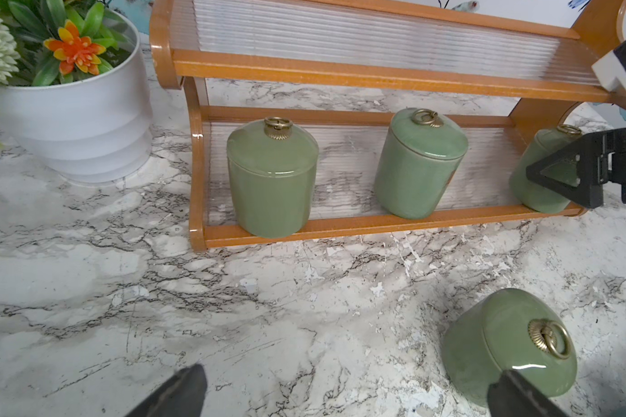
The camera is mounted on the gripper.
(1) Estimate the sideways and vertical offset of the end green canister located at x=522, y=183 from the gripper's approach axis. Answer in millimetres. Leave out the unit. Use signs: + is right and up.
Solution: (+216, -53)
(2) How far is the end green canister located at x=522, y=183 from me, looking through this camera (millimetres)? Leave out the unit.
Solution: 369
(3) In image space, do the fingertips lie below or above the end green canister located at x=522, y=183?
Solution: below
